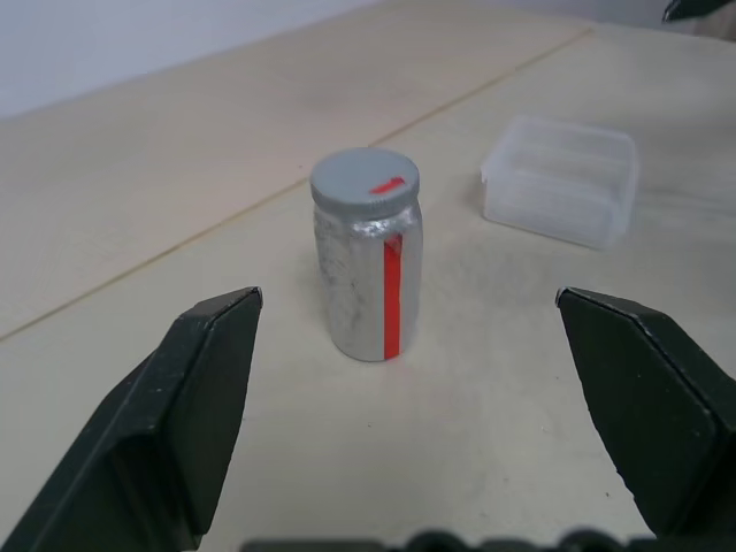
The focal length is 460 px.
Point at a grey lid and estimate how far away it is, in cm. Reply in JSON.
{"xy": [369, 183], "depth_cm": 20.4}
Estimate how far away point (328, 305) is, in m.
0.24
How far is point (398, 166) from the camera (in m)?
0.21
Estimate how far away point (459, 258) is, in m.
0.33
